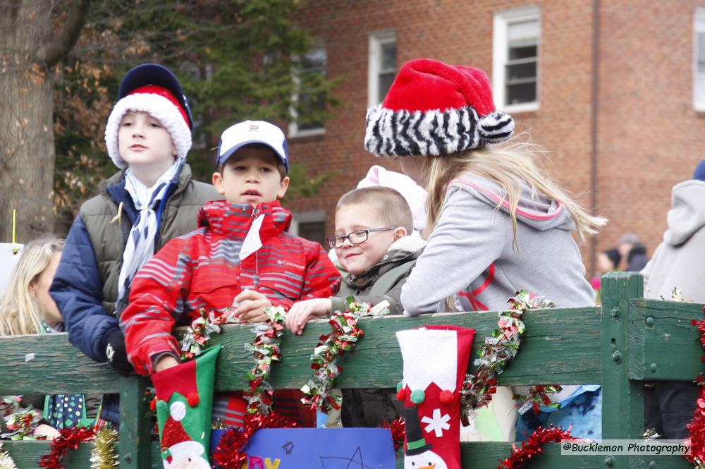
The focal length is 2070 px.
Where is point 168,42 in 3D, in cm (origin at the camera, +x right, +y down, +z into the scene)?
(-280, -293, 3162)

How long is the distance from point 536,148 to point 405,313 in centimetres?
137

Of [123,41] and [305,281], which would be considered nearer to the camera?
[305,281]

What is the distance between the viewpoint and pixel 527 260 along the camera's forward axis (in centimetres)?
657

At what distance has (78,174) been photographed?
29214mm

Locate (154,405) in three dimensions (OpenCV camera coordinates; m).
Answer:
(-0.71, 0.61, 7.46)

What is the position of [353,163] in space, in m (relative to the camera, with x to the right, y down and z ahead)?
(0.02, -1.38, 40.53)

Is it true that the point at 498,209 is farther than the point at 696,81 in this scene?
No

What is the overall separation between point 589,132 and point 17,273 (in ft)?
83.9

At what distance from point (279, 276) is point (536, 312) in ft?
6.14

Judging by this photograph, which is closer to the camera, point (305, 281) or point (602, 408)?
point (602, 408)

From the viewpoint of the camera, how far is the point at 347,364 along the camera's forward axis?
21.7ft

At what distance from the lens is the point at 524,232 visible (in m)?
6.55

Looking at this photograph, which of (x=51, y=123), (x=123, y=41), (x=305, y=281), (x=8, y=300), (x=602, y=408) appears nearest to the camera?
(x=602, y=408)

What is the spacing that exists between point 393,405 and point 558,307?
1.46 metres

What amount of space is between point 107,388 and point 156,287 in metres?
0.67

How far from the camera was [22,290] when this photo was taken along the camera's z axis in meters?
10.8

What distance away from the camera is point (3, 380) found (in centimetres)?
841

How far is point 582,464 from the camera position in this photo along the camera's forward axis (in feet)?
18.6

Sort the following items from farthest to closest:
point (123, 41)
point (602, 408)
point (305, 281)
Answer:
point (123, 41)
point (305, 281)
point (602, 408)

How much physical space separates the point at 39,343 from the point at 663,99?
96.0 feet

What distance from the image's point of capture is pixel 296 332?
6.83m

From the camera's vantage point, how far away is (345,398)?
24.4ft
